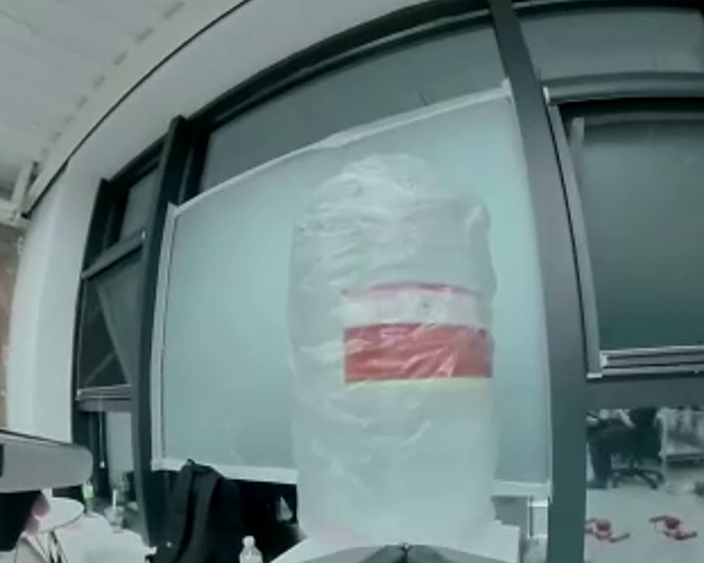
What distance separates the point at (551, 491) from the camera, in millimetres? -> The camera sees the point at (551, 491) at a depth of 583 mm.
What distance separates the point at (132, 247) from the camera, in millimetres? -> The camera sees the point at (132, 247) at a depth of 1786 mm.
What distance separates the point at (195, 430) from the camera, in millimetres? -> The camera sees the point at (195, 430) at a depth of 1300 mm.
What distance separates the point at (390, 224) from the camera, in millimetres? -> The camera sees the point at (390, 224) at a depth of 354 mm.
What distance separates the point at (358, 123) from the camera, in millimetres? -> The camera sees the point at (358, 123) at a depth of 1379 mm.
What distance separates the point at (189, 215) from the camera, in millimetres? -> The camera sees the point at (189, 215) at a depth of 1708 mm.
